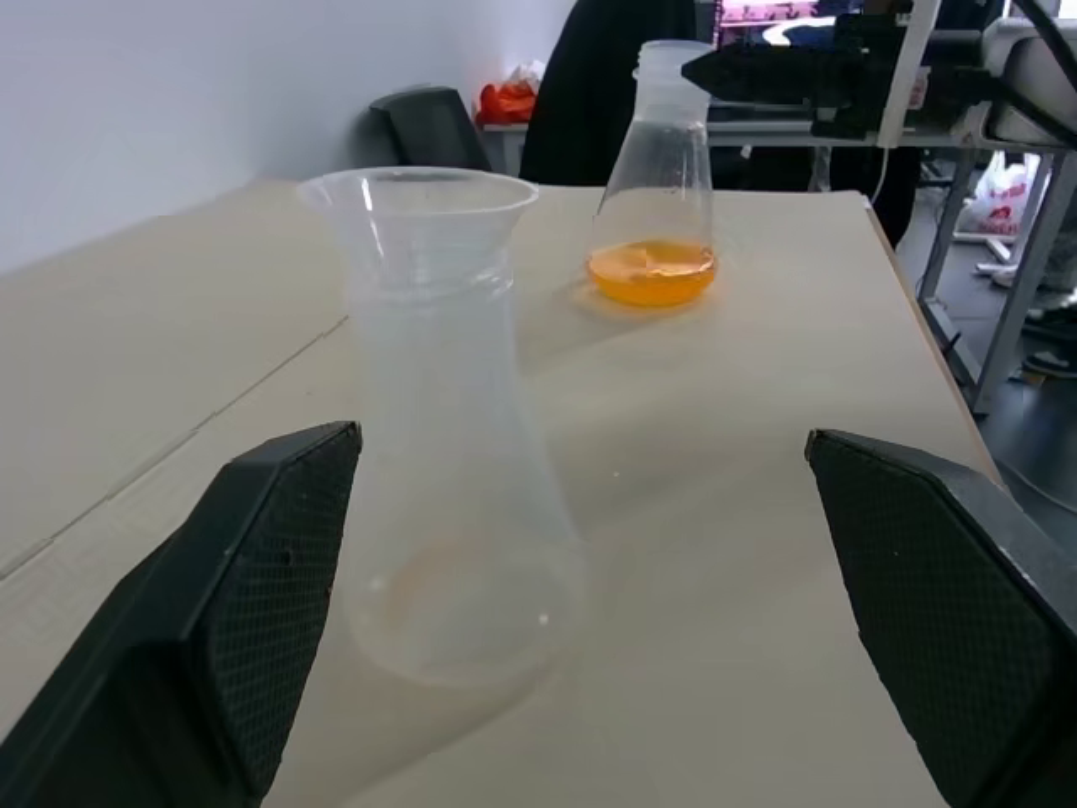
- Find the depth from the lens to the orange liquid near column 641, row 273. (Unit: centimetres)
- 44.4 centimetres
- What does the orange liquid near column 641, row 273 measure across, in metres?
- 0.044 metres
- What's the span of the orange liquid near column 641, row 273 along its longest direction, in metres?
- 0.086 metres
